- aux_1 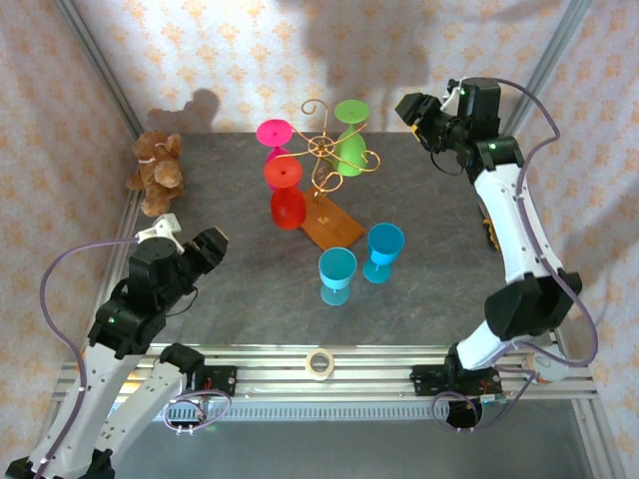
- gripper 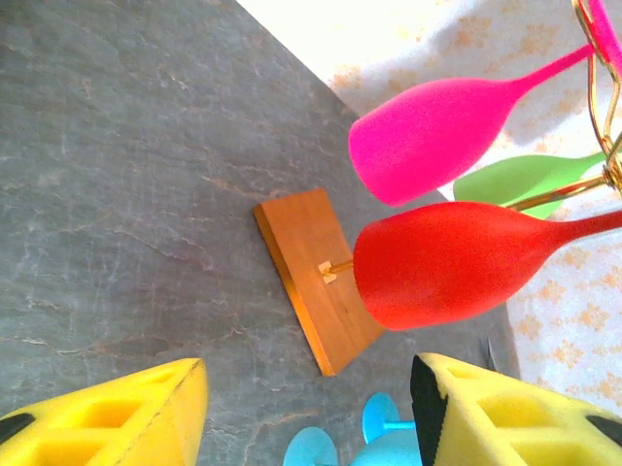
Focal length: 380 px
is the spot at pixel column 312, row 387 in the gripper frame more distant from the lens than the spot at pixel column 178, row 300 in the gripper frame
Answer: yep
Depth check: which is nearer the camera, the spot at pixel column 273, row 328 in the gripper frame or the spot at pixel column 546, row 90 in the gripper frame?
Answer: the spot at pixel column 273, row 328 in the gripper frame
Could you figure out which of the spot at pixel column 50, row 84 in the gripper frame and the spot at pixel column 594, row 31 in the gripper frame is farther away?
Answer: the spot at pixel column 50, row 84 in the gripper frame
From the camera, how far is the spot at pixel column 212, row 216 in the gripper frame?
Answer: 16.1 in
